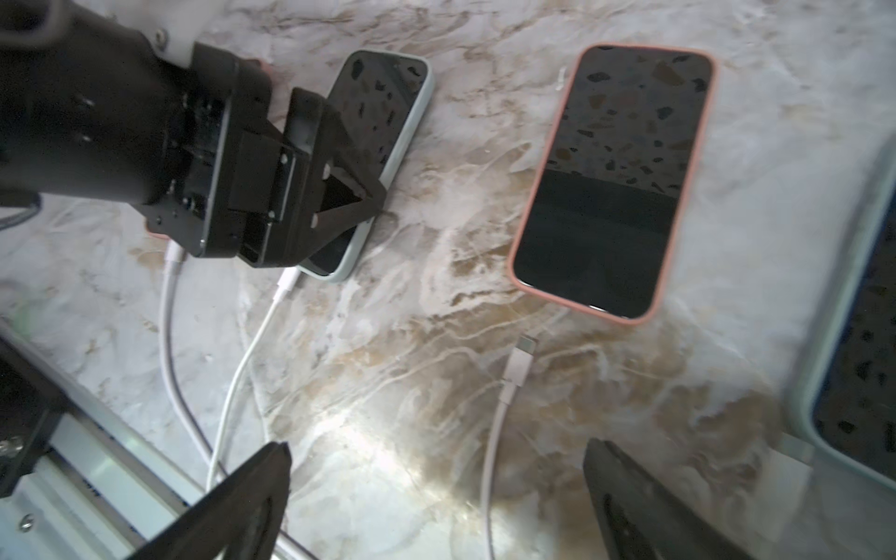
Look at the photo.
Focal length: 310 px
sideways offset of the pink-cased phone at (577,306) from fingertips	0.07m right
